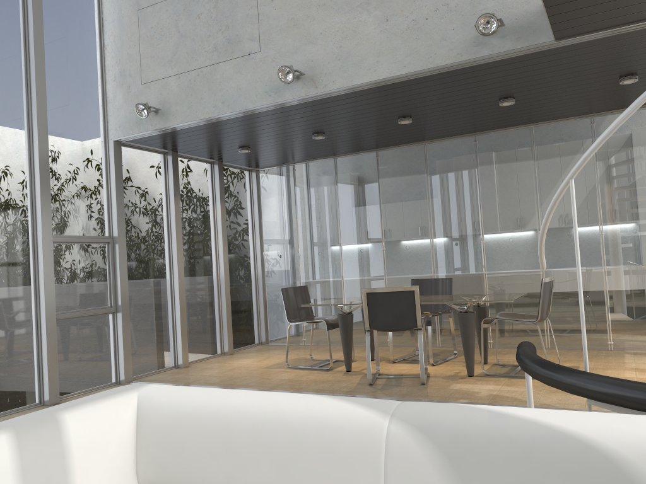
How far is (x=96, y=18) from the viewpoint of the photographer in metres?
6.25

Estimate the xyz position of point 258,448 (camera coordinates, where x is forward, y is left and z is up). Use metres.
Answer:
(1.89, 0.22, -0.70)

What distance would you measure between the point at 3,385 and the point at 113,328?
4.25ft

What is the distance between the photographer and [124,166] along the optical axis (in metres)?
6.45

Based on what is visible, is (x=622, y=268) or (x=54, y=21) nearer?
(x=54, y=21)

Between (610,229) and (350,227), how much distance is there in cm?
326

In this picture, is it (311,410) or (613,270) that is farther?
(613,270)

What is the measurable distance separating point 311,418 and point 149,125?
15.8 ft

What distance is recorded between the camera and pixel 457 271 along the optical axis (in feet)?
23.5

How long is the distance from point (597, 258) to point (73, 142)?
5.90 meters

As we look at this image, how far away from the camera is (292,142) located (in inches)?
271

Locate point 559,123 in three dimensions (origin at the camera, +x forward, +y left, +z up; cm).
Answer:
(660, -280, 140)

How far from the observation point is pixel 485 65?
452cm

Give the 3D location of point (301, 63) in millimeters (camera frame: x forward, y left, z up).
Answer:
(5062, 191, 1613)

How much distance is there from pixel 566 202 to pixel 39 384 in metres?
5.98

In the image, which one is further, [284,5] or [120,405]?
[284,5]

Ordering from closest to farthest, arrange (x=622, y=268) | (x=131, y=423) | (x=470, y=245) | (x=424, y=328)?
(x=131, y=423)
(x=424, y=328)
(x=622, y=268)
(x=470, y=245)

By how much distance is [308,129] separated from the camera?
6.29m

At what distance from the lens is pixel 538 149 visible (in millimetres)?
6733

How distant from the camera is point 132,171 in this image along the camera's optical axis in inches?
258

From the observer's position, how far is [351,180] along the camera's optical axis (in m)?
7.88

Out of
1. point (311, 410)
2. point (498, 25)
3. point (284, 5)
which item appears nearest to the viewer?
point (311, 410)

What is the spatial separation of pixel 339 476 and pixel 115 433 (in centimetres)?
91
